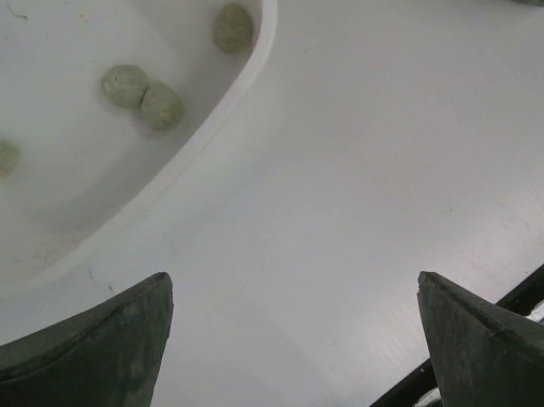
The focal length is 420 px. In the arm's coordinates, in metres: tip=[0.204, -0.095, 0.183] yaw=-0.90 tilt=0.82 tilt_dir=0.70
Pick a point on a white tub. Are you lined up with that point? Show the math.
White tub: at (38, 36)
Spot straight below the gripper: (306, 243)
Offset right in the picture ≈ -0.201 m
Offset up in the picture ≈ 0.159 m
Picture right, in the arm's axes = (cos(yaw), sin(yaw)) = (cos(-0.90), sin(-0.90)) = (0.622, -0.783)
Picture up, in the arm's axes = (-sin(yaw), cos(yaw)) = (0.783, 0.622)
Move = offset right × picture right + offset up × picture up = -0.201 × (0.622, -0.783) + 0.159 × (0.783, 0.622) = (-0.001, 0.256) m
Target = tip + move = (0.204, -0.095) + (-0.001, 0.256) = (0.203, 0.161) m
Length of the move = √((-0.001)² + 0.256²) = 0.256 m
Lined up (within 0.02 m)? 0.256 ≥ 0.02, so no
